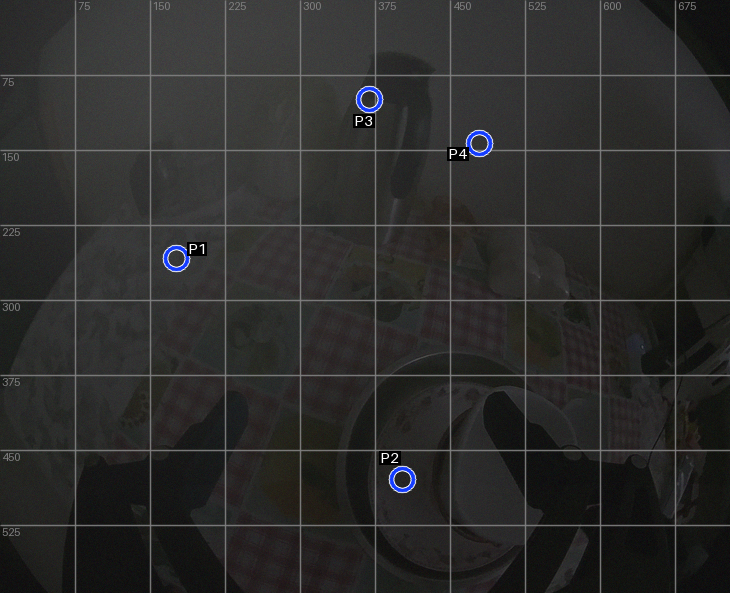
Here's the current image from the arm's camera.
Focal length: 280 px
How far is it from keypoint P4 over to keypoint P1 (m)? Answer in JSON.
{"result_m": 0.541}
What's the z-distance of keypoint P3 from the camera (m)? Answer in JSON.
{"result_m": 0.255}
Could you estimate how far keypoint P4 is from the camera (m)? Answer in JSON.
{"result_m": 0.409}
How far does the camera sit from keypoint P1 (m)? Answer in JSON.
{"result_m": 0.343}
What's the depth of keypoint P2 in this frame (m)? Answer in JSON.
{"result_m": 0.211}
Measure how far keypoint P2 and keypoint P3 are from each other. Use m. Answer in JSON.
{"result_m": 0.396}
